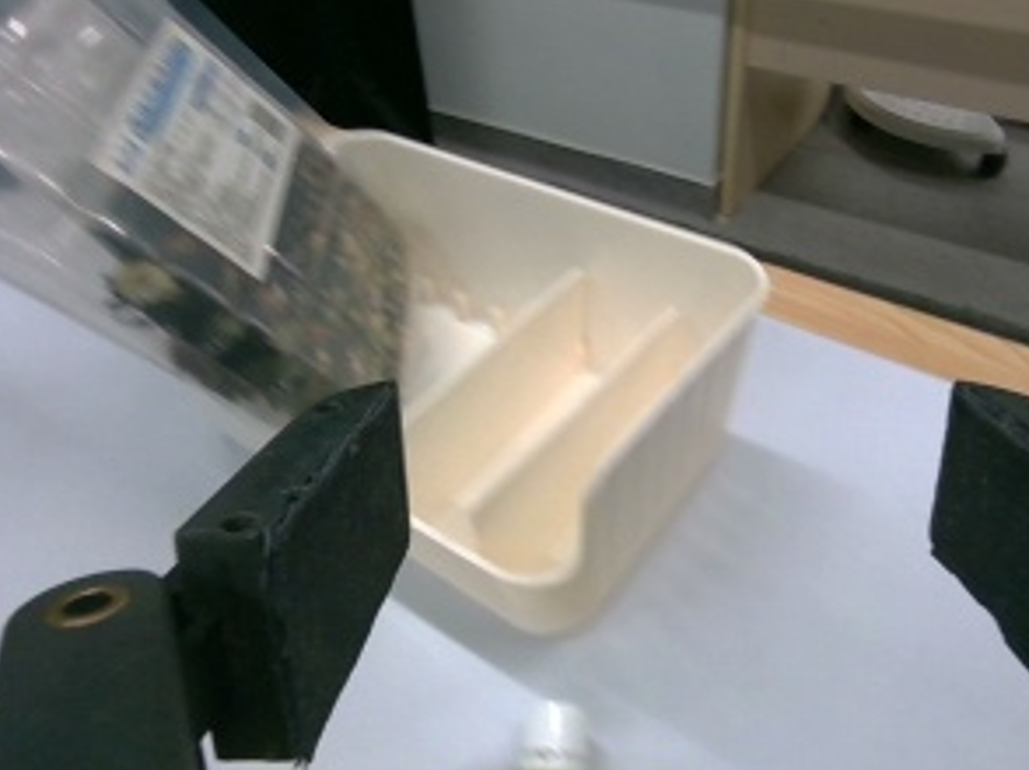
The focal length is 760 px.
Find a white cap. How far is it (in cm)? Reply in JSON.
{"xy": [554, 736], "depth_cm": 22.6}
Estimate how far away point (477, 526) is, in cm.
24.5
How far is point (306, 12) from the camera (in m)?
1.413
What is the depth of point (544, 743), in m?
0.225
